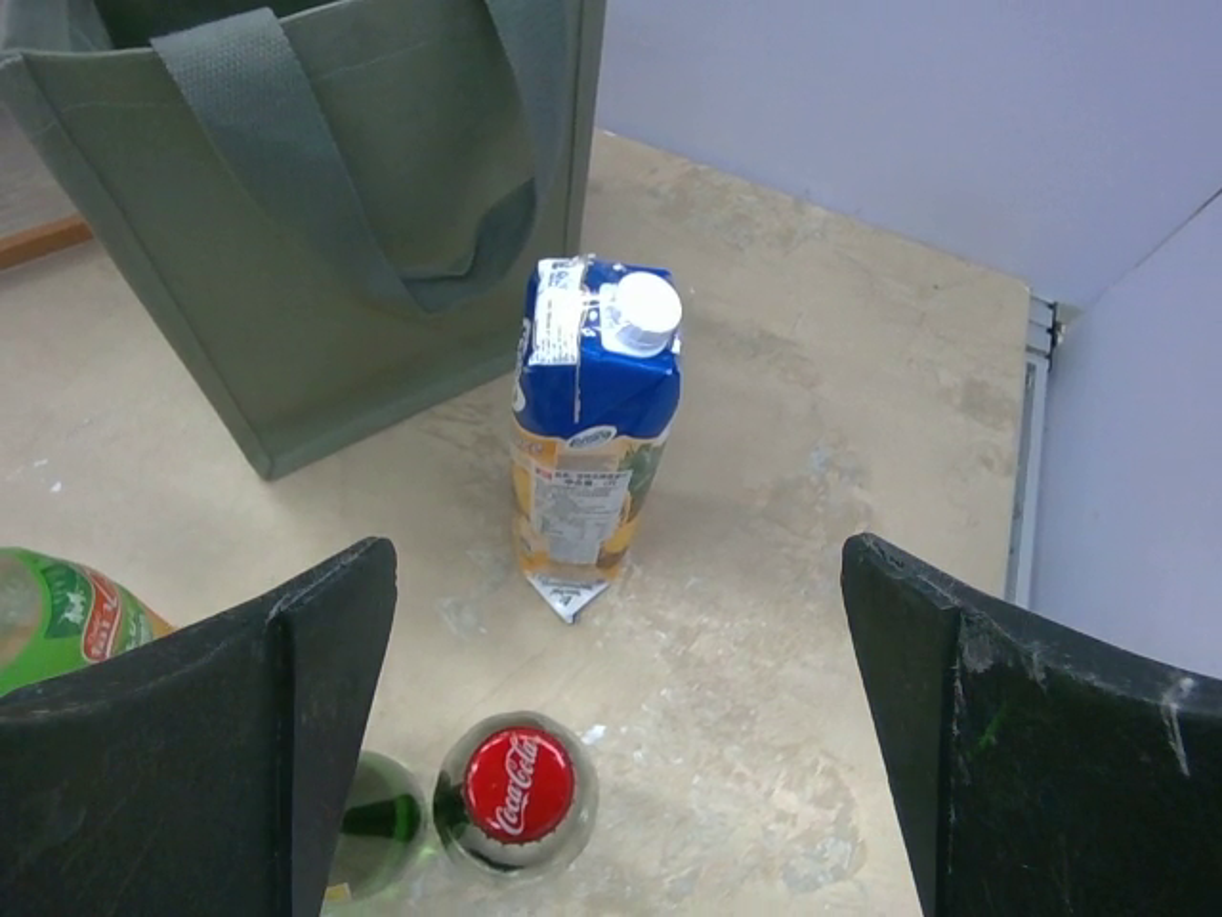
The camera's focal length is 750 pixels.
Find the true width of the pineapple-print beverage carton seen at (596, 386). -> Roughly 2.7 in.
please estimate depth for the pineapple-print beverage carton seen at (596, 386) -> Roughly 12.0 in.
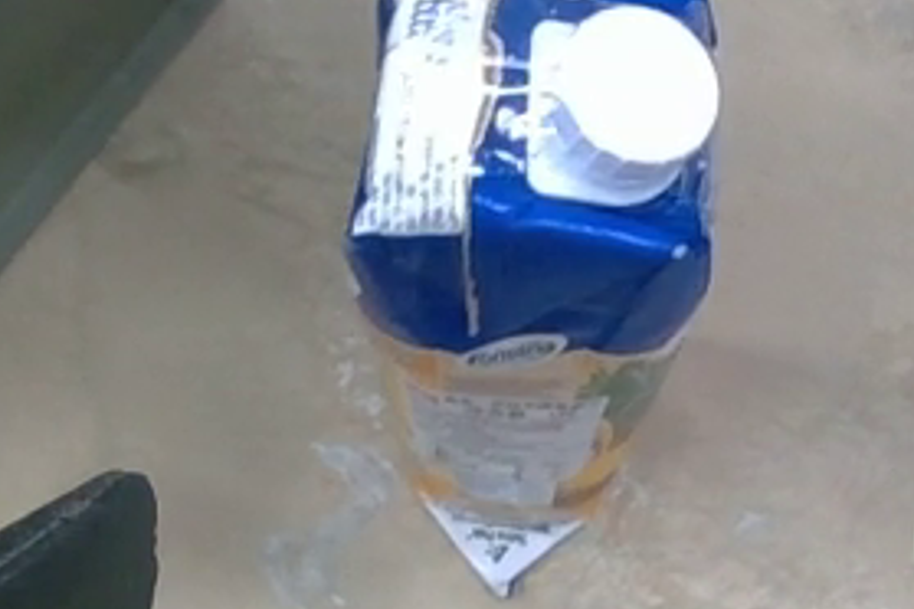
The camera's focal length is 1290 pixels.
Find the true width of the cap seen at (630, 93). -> Roughly 1.2 in.
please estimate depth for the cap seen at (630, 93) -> Roughly 8.6 in.
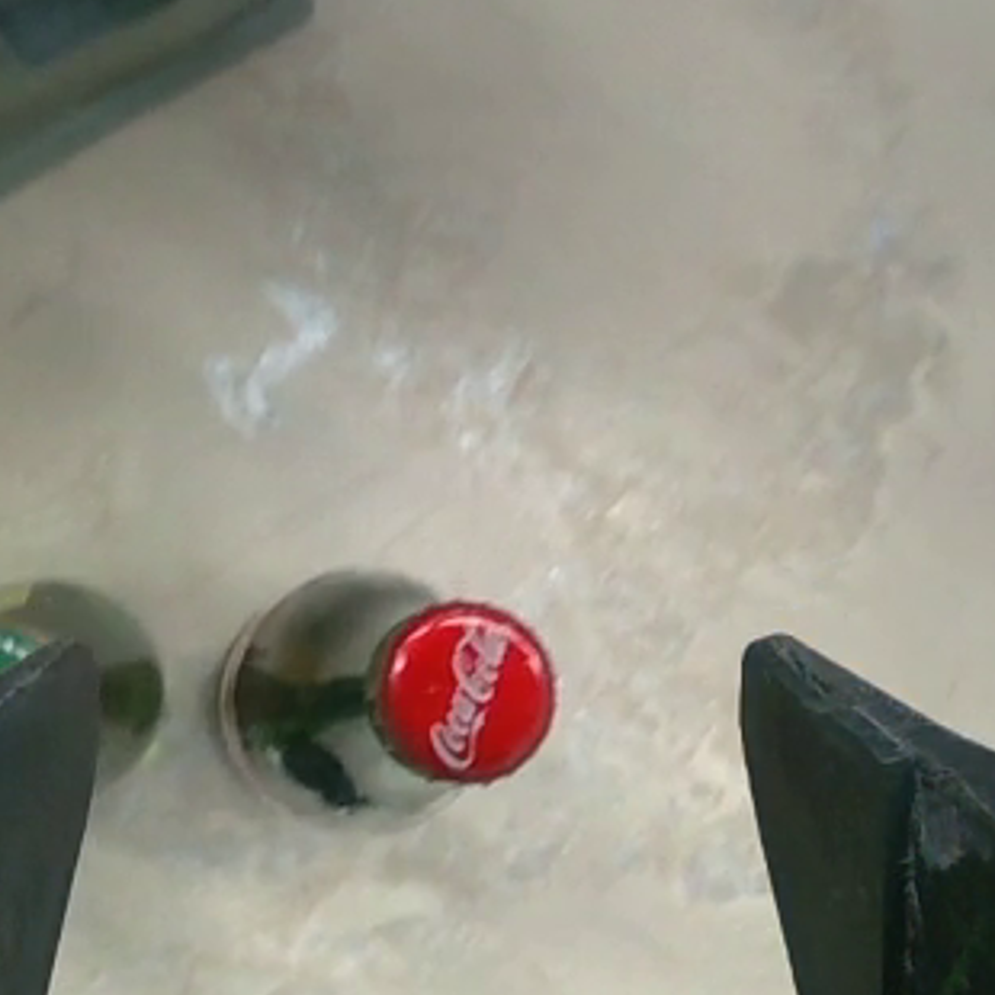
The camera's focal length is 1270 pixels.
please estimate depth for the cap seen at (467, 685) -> Roughly 7.3 in.
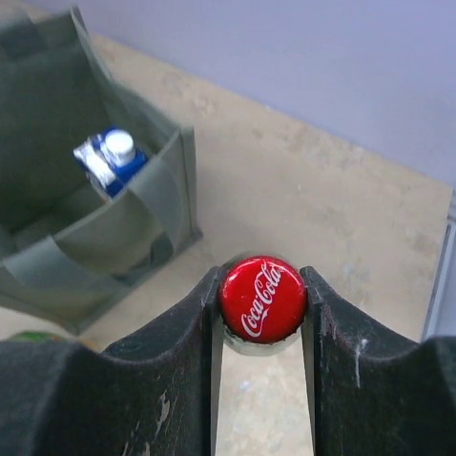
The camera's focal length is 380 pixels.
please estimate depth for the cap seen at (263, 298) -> Roughly 4.3 in.
